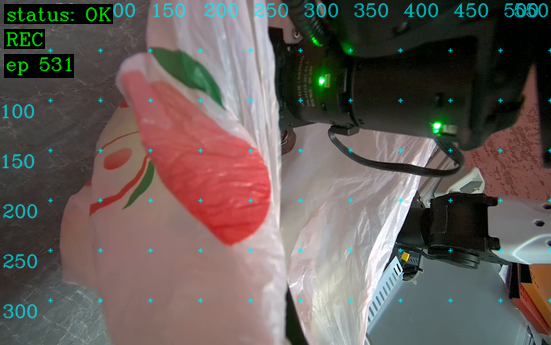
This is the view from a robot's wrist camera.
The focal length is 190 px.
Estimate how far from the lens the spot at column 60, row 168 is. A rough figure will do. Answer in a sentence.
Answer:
The depth of the spot at column 60, row 168 is 0.19 m.
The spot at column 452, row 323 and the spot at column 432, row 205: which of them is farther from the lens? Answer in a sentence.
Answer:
Comparing the spot at column 432, row 205 and the spot at column 452, row 323, the more distant object is the spot at column 452, row 323.
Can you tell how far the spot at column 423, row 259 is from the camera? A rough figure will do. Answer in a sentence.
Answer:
The camera sees the spot at column 423, row 259 at a depth of 0.40 m.
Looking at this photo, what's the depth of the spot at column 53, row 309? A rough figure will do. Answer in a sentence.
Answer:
The image puts the spot at column 53, row 309 at a depth of 0.18 m.
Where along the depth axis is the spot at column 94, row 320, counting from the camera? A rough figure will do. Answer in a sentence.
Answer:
The distance between the lens and the spot at column 94, row 320 is 0.19 m.
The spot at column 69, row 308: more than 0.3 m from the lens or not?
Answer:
no
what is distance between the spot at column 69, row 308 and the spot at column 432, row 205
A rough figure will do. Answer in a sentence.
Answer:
The straight-line distance between the spot at column 69, row 308 and the spot at column 432, row 205 is 0.43 m.
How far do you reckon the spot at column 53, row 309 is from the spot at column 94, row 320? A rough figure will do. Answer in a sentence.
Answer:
Taking depth into account, the spot at column 53, row 309 and the spot at column 94, row 320 are 0.03 m apart.
